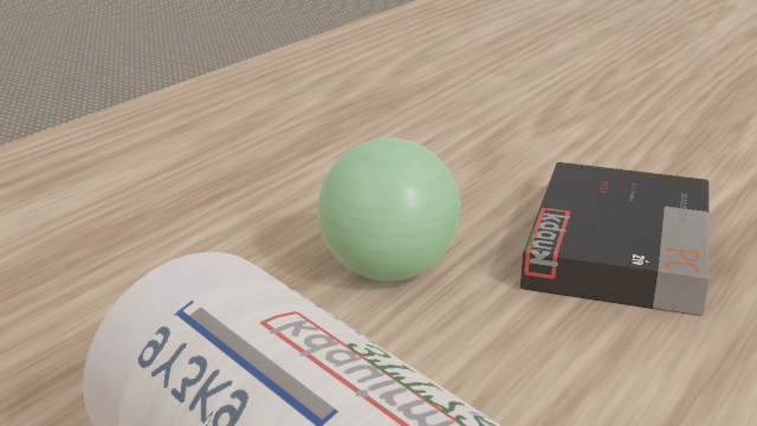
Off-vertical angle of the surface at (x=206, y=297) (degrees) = 78
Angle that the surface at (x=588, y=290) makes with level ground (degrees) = 90
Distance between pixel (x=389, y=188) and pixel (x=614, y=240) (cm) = 6.8
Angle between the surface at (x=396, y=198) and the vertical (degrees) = 32
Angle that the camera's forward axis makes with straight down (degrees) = 66
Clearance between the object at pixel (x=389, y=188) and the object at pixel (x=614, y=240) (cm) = 1.9
